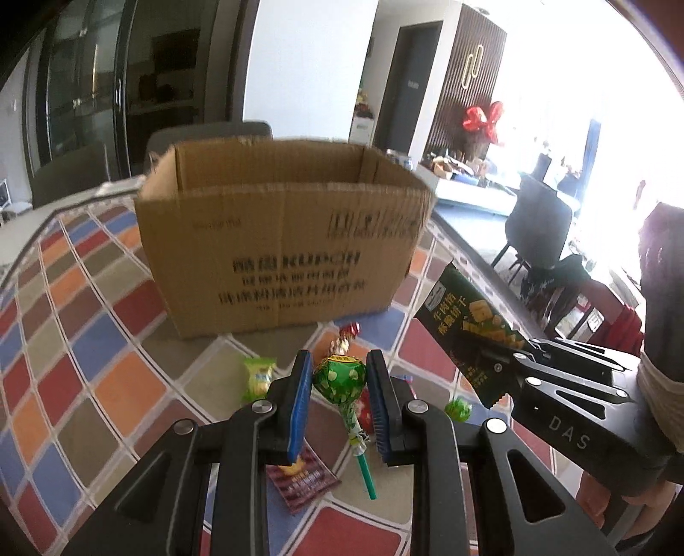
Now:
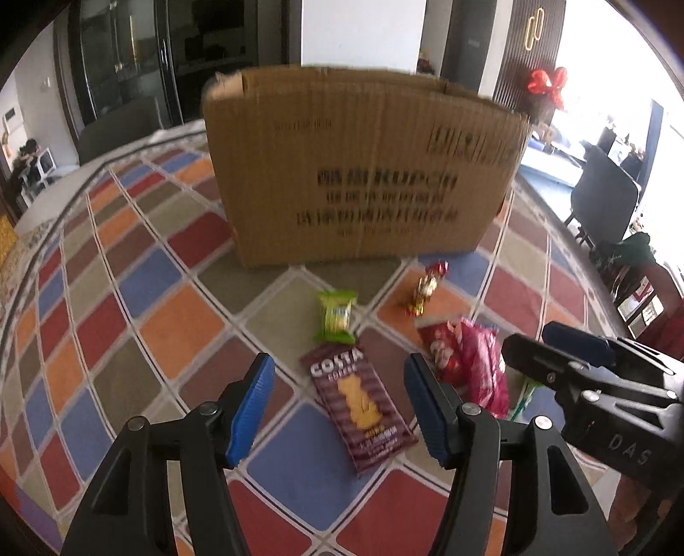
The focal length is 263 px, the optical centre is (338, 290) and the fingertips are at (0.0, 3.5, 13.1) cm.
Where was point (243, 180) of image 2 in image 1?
[172, 269]
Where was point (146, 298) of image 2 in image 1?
[97, 361]
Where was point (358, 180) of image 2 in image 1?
[268, 266]
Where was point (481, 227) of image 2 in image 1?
[391, 288]
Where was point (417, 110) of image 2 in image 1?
[315, 203]
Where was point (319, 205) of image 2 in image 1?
[237, 288]
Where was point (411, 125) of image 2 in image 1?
[311, 216]
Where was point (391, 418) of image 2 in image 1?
[313, 464]
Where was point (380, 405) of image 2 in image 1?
[302, 453]
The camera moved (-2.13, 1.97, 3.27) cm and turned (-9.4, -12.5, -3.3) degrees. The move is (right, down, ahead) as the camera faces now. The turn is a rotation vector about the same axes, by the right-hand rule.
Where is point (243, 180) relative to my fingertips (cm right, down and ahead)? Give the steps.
Same point in image 1: (172, 269)
Lens distortion: too large to triangulate
Depth by eye ≈ 15.0 cm
Right of the camera ≈ -6.0 cm
Down from the camera ≈ -7.0 cm
From the fingertips = (right, down, depth) − fingertips = (-6.0, -7.0, 15.0) − (0.0, 3.5, 13.1) = (-6.0, -10.5, 1.9) cm
Is that point where the fingertips would close? no
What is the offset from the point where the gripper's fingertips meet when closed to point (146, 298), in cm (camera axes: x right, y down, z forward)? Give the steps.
Same point in image 1: (97, 361)
Lens distortion: too large to triangulate
Depth by eye ≈ 20.5 cm
Right of the camera ≈ -18.6 cm
Down from the camera ≈ 0.7 cm
From the fingertips = (right, down, depth) − fingertips = (-18.6, 0.7, 20.5) − (0.0, 3.5, 13.1) = (-18.6, -2.8, 7.4) cm
Is that point where the fingertips would close? no
